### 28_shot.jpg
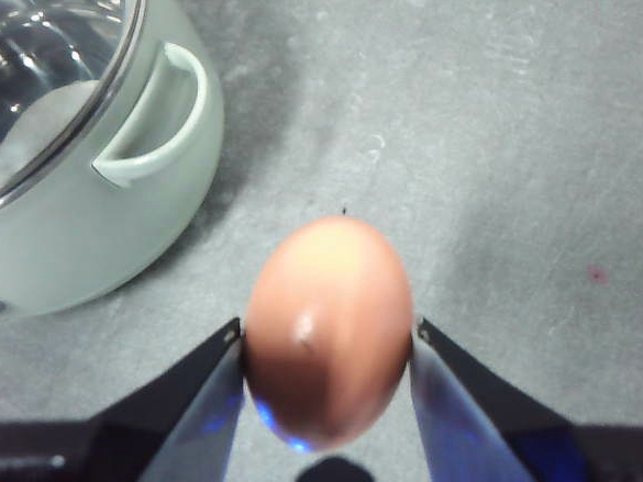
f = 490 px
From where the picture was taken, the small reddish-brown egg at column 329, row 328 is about 11 centimeters away.
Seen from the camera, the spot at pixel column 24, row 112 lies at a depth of 36 centimeters.
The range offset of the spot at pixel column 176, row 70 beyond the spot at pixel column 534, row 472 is 18 centimeters.
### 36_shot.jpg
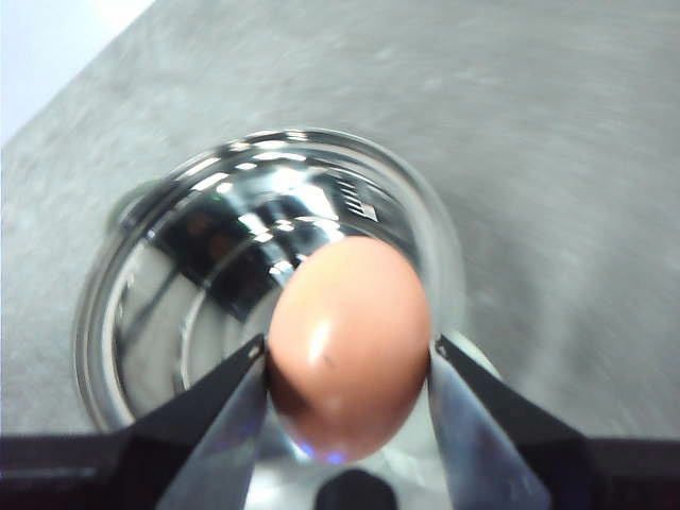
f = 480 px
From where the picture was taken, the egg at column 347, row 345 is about 11 centimeters away.
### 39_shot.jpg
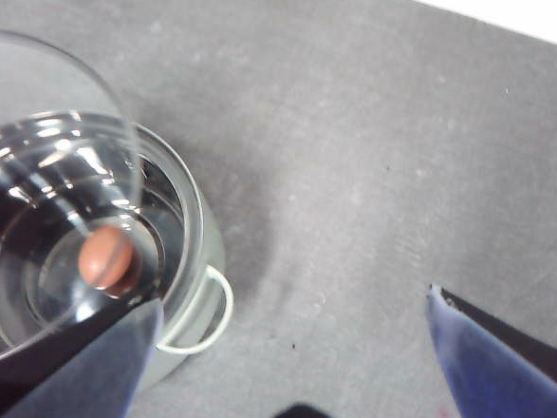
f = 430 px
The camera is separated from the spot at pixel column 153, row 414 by 8 centimeters.
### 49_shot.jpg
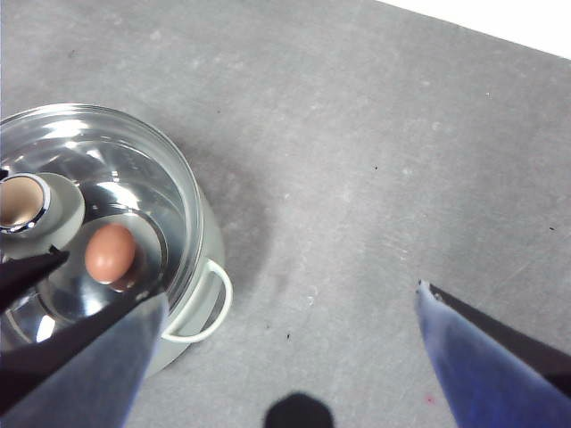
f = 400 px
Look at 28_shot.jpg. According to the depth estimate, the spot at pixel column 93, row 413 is 31 centimeters from the camera.
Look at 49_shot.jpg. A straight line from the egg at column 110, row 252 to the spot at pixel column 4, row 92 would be 34 centimeters long.
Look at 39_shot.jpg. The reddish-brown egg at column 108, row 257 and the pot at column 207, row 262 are 11 centimeters apart.
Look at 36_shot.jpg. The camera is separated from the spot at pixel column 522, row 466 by 8 centimeters.
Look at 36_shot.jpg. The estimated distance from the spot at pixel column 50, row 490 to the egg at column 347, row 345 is 6 centimeters.
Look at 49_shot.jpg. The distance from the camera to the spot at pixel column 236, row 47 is 59 centimeters.
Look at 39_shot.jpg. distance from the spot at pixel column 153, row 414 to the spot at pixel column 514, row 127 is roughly 58 centimeters
